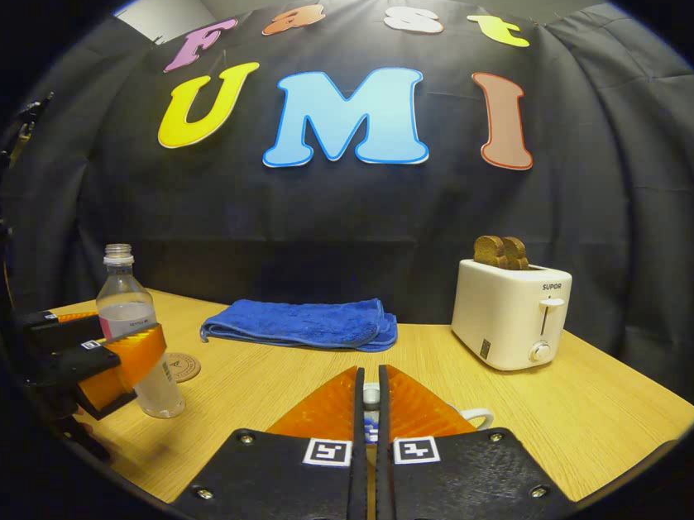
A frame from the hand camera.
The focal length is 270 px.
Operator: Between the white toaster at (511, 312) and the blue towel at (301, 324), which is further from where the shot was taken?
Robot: blue towel
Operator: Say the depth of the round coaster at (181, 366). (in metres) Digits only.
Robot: 0.300
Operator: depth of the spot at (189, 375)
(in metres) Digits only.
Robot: 0.284
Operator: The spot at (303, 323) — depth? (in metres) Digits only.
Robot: 0.462
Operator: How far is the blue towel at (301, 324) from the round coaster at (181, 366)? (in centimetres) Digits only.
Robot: 22.9
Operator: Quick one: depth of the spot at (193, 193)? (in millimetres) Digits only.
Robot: 552
